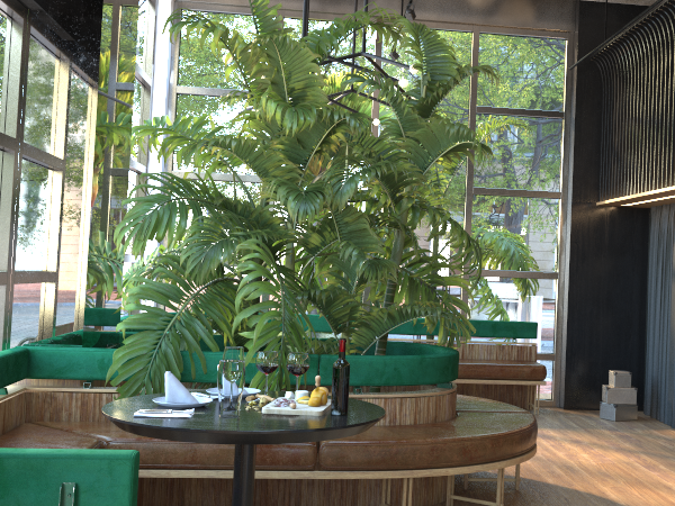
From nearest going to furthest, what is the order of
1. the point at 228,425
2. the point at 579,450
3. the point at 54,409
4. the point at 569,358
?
the point at 228,425
the point at 54,409
the point at 579,450
the point at 569,358

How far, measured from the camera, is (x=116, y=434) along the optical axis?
5041 millimetres

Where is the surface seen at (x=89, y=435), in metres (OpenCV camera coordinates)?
(-1.18, 0.88, 5.06)

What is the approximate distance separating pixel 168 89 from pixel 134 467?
7464mm

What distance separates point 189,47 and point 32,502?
25.3 ft

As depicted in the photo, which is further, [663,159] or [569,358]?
[569,358]

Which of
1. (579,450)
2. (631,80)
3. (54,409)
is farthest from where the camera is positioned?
(631,80)

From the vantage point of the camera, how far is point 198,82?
9.83 meters

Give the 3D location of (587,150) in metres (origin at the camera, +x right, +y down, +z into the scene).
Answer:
(2.48, -1.02, 9.68)

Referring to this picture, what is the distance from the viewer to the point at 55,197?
5.56 meters

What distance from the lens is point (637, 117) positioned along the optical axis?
337 inches

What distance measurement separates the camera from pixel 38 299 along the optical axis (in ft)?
18.2

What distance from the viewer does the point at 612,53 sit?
916 cm

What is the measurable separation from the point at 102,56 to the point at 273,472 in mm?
2445

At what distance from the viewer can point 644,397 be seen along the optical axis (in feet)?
31.0

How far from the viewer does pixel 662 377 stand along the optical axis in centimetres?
896

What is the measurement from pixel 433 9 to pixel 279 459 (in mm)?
6031

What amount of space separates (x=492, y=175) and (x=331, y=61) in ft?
10.4

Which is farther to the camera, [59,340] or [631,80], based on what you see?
[631,80]

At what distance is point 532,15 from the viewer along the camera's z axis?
9808mm

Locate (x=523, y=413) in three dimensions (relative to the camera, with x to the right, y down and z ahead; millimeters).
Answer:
(1156, 997, 6141)

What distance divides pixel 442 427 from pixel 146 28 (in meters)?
5.52
